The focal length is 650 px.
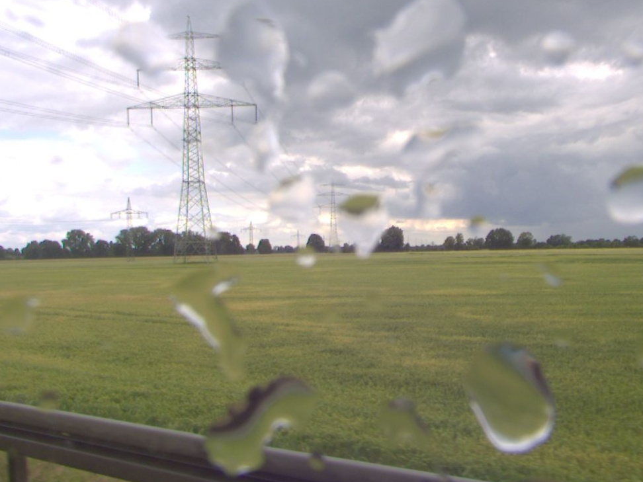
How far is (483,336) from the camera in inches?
867

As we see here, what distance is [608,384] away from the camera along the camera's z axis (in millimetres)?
13395

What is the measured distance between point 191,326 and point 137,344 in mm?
4899

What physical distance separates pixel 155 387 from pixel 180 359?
4.49 m

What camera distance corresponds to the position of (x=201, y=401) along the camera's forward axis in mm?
11897

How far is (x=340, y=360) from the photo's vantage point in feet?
56.3

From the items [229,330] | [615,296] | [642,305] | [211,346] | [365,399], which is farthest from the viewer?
[615,296]

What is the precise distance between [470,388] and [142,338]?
12.7 meters

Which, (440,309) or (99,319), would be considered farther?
(440,309)

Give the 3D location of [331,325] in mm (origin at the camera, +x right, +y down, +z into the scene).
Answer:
(408, 3226, 25603)

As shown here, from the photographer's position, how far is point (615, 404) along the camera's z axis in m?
11.6

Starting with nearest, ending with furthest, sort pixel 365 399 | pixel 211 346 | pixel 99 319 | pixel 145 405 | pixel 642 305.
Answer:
pixel 145 405 < pixel 365 399 < pixel 211 346 < pixel 99 319 < pixel 642 305

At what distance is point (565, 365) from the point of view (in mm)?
15768

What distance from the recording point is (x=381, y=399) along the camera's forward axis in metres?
12.4

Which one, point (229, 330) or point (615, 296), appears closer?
point (229, 330)

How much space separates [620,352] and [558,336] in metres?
3.47

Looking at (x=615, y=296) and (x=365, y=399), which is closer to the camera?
(x=365, y=399)

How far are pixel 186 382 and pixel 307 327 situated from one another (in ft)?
35.3

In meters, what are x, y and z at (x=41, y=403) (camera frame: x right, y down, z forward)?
(-4.55, 2.57, 10.87)

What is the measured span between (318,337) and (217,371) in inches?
250

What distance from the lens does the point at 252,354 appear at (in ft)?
60.6

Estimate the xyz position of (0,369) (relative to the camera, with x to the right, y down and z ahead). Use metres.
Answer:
(-7.59, 2.96, 15.92)

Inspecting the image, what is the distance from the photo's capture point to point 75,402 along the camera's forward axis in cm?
1115
